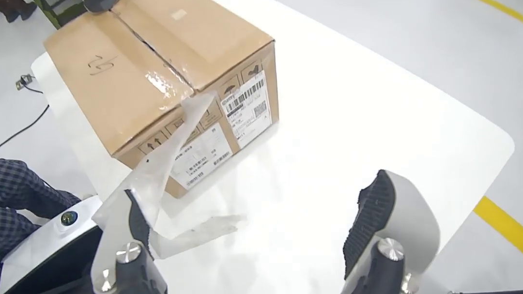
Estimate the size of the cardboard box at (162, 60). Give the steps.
Physical size ≈ 30.6 cm
Edge pixels: (117, 2), (235, 153)
Size in the image = sqrt((235 - 117)^2 + (153 - 2)^2) = 192 px
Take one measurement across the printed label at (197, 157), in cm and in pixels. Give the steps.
Physical size ≈ 10.1 cm
Edge pixels: (172, 177), (225, 138)
Size in the image = sqrt((225 - 172)^2 + (177 - 138)^2) = 66 px
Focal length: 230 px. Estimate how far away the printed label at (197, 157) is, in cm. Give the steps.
Depth = focal length * physical size / size in the image = 230 * 10.1 / 66 = 35.2 cm
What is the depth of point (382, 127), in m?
0.397
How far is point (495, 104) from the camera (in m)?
1.080
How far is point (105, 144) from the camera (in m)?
0.257
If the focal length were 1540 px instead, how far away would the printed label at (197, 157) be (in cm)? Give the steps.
Depth = focal length * physical size / size in the image = 1540 * 10.1 / 66 = 235.7 cm
